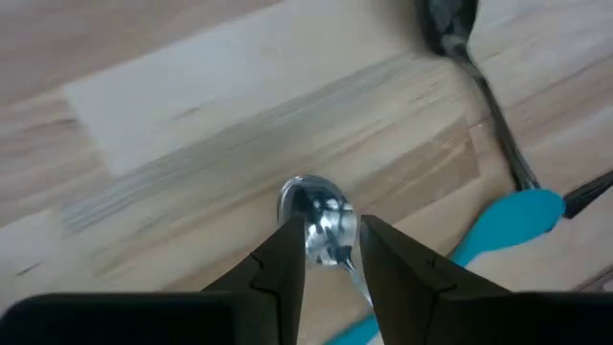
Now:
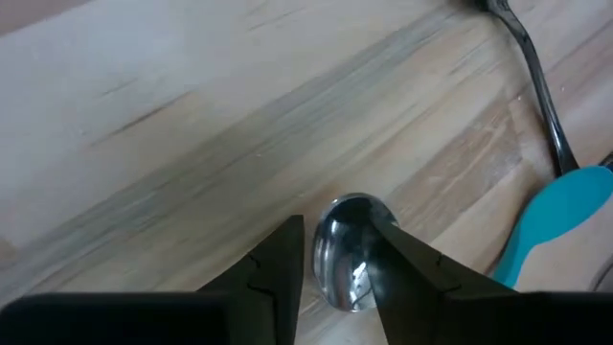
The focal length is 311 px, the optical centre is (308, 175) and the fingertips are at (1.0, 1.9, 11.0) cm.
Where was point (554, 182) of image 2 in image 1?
[506, 197]
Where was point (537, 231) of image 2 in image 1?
[488, 238]
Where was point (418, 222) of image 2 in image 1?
[373, 211]
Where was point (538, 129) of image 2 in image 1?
[501, 152]
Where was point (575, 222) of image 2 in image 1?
[525, 237]
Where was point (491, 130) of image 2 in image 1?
[450, 148]
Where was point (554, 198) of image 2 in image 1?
[507, 211]
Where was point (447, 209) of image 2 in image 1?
[402, 205]
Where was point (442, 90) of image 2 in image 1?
[404, 112]
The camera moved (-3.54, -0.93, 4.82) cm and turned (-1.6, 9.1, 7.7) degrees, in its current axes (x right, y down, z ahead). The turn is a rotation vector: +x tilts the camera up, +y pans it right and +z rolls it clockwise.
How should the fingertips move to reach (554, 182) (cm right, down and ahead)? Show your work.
Match in image 1: (506, 197)
Lens distortion: small
Without the rotation = (506, 197) rotated by (1.6, -9.1, -7.7) degrees = (443, 165)
Disparity in x = 443 - 554 = -111 px
Pixels from centre = 443 - 308 = 135 px
Depth = (focal length * move right - pixels from centre * move ahead) / disparity = (311 * (-3.54) - 135 * 4.82) / (-111) = (-1100.94 - 650.7) / (-111) = -1751.64 / (-111) = 15.8 cm
Right of the camera ~ 12.7 cm
Down from the camera ~ 0.4 cm
Offset = (right, down, depth) - fingertips = (12.7, 0.4, 15.8) - (1.0, 1.9, 11.0) = (11.7, -1.5, 4.8) cm
Between the fingers? no
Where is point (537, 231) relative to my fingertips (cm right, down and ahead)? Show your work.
Match in image 1: (488, 238)
Lens distortion: small
Without the rotation = (488, 238) rotated by (1.6, -9.1, -7.7) degrees = (432, 205)
Disparity in x = 432 - 537 = -105 px
Pixels from centre = 432 - 308 = 124 px
Depth = (focal length * move right - pixels from centre * move ahead) / disparity = (311 * (-3.54) - 124 * 4.82) / (-105) = (-1100.94 - 597.68) / (-105) = -1698.62 / (-105) = 16.2 cm
Right of the camera ~ 12.1 cm
Down from the camera ~ 2.9 cm
Offset = (right, down, depth) - fingertips = (12.1, 2.9, 16.2) - (1.0, 1.9, 11.0) = (11.1, 1.0, 5.2) cm
Between the fingers? no
